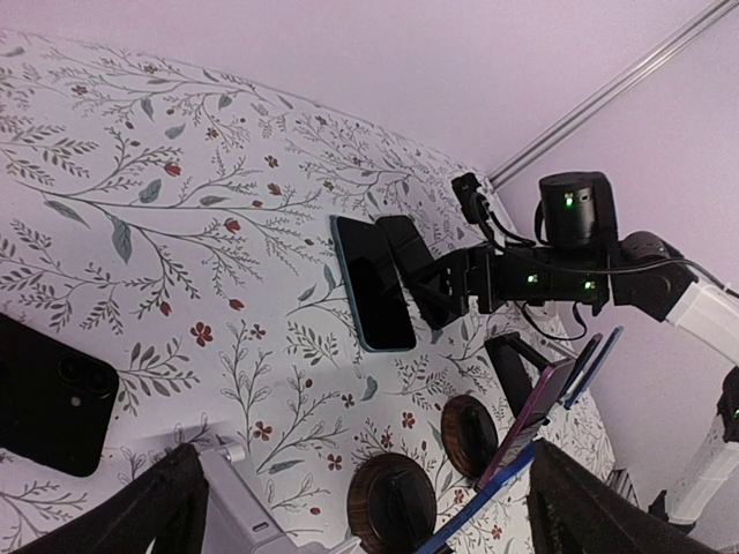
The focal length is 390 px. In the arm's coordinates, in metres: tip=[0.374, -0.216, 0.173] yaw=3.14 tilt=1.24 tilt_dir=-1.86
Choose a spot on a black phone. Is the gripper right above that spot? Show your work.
Black phone: at (58, 391)
Going straight down, the gripper lands at: (188, 497)
Error right in the picture ≈ -0.091 m
Error up in the picture ≈ 0.035 m
Picture right, in the arm's axes = (cos(yaw), sin(yaw)) = (cos(3.14), sin(3.14)) = (-1.000, 0.002)
Picture up, in the arm's axes = (-sin(yaw), cos(yaw)) = (-0.002, -1.000)
Move = error right × picture right + error up × picture up = -0.091 × (-1.000, 0.002) + 0.035 × (-0.002, -1.000) = (0.091, -0.035) m
Target = tip + move = (0.374, -0.216) + (0.091, -0.035) = (0.465, -0.251) m
Distance to move = √(0.091² + (-0.035)²) = 0.097 m
Lined up (within 0.02 m)? 0.097 ≥ 0.02, so no
